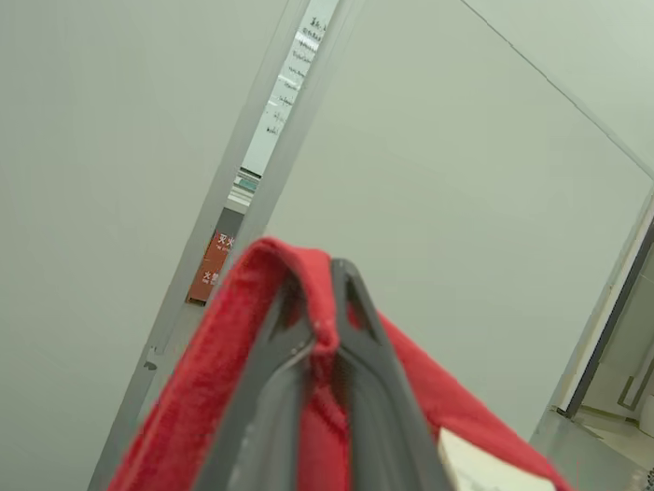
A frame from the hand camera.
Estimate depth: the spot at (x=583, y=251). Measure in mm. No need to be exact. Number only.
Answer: 1124
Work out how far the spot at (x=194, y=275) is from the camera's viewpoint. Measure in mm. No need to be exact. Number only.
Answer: 697
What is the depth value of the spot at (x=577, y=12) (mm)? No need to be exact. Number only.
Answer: 933
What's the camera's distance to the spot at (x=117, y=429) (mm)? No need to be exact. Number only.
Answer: 696
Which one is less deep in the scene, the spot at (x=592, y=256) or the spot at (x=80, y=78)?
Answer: spot at (x=80, y=78)
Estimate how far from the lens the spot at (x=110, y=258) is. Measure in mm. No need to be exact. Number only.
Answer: 634
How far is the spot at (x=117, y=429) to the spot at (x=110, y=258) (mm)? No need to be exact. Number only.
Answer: 282
